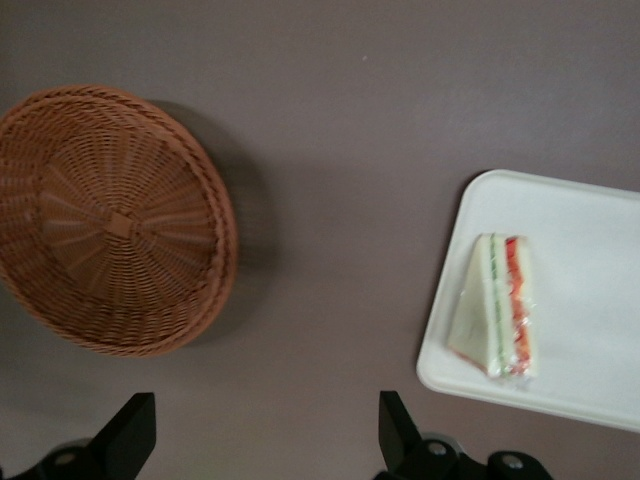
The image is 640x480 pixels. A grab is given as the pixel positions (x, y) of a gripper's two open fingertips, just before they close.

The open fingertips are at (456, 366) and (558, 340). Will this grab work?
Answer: Yes

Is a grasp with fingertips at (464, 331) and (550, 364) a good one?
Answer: Yes

